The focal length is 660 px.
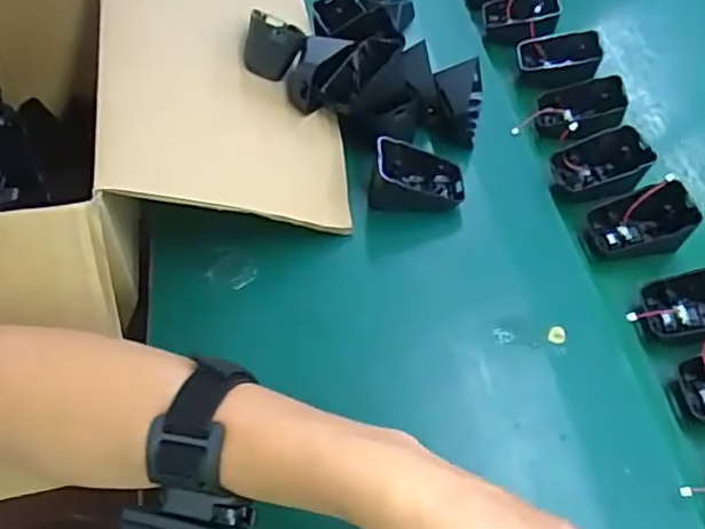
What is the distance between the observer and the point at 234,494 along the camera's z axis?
0.991 feet

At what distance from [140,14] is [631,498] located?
1.601 ft

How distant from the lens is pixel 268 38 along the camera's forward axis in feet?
1.60

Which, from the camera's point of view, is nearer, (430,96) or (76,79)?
(430,96)

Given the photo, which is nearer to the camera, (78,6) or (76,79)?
(78,6)

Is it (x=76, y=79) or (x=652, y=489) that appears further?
(x=76, y=79)

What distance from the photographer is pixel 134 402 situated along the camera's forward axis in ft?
0.98

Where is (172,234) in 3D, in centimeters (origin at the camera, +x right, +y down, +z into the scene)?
(-12.8, -2.1, 46.5)

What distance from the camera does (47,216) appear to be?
0.38 metres

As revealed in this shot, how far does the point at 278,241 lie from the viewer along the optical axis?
472mm

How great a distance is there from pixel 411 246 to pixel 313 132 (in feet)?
0.39

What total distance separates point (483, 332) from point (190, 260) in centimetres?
20.5

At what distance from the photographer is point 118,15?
514mm

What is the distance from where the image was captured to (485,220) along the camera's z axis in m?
0.48

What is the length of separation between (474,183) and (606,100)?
0.14m

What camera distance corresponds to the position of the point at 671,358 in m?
0.43

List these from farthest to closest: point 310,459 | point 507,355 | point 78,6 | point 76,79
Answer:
1. point 76,79
2. point 78,6
3. point 507,355
4. point 310,459

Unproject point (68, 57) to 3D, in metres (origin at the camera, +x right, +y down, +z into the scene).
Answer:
(-0.297, -0.215, 0.686)

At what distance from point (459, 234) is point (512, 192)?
0.07m

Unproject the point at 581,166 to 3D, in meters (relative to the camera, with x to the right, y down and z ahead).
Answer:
(0.178, -0.076, 0.510)

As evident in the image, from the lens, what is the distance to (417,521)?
0.834 feet

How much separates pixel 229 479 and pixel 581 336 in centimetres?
24.9

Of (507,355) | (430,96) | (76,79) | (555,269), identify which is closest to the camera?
(507,355)
